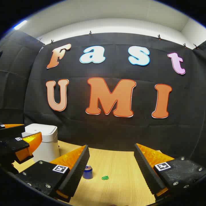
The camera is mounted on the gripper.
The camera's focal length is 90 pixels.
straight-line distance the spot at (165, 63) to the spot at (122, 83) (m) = 0.445
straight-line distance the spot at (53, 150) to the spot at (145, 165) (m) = 0.485
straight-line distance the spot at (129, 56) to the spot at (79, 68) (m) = 0.415
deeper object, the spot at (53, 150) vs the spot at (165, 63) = spot at (165, 63)
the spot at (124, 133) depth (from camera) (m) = 0.628
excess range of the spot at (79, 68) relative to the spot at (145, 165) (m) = 0.611
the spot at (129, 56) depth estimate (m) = 0.614
